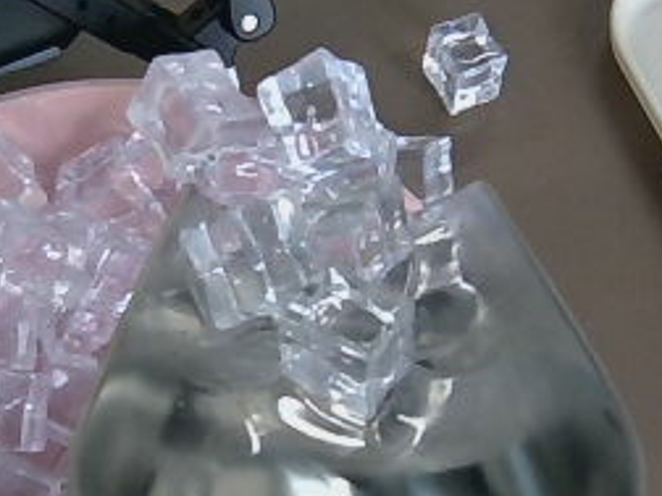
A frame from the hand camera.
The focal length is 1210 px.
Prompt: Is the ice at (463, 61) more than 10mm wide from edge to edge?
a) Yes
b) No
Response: a) Yes

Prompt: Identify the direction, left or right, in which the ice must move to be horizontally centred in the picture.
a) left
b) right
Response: a) left

